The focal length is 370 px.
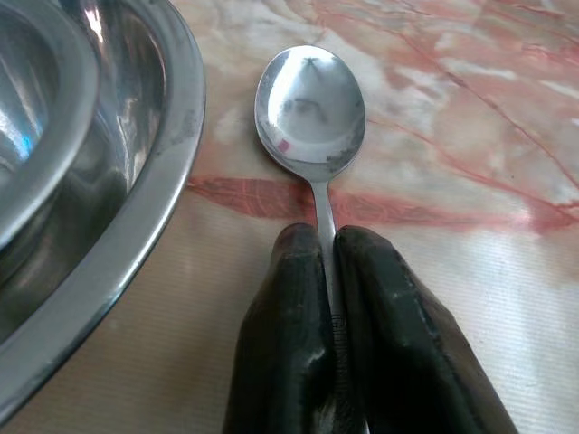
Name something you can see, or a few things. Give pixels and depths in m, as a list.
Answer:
- steel spoon [312, 110]: 0.140 m

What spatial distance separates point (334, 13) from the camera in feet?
0.647

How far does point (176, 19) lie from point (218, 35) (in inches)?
3.52

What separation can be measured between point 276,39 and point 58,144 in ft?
0.431

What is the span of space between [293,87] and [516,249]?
0.097 m

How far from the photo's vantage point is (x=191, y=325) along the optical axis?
0.092 meters

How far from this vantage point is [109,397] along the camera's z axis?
0.081 metres

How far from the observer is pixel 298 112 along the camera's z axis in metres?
0.139

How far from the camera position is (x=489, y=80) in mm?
171

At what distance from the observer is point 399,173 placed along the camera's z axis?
13.0cm

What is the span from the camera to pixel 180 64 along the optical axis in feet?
0.273

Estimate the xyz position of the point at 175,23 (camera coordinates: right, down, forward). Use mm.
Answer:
(-28, -47, 91)

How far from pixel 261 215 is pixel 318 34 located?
11.6 cm

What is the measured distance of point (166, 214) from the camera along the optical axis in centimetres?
6.1

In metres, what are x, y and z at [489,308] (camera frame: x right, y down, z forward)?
(0.058, 0.028, 0.102)

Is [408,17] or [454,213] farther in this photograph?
[408,17]

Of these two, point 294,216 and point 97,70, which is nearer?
point 97,70

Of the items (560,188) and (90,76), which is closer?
(90,76)
